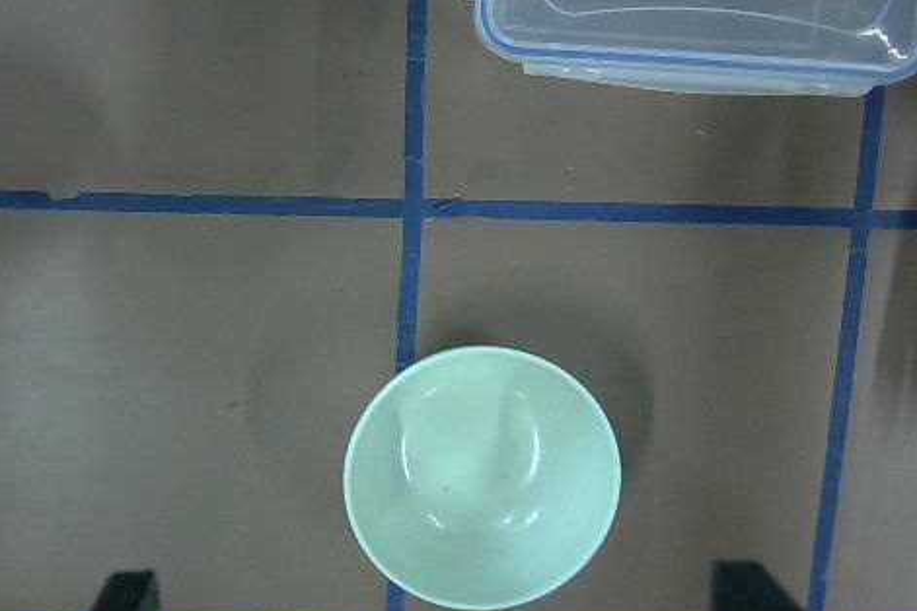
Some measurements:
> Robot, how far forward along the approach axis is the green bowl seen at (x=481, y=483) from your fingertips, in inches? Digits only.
12.9
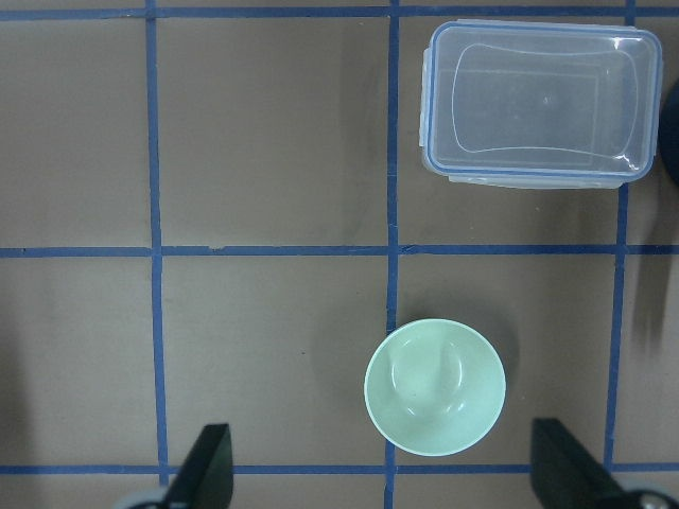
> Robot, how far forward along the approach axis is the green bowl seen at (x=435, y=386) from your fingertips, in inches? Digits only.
13.9
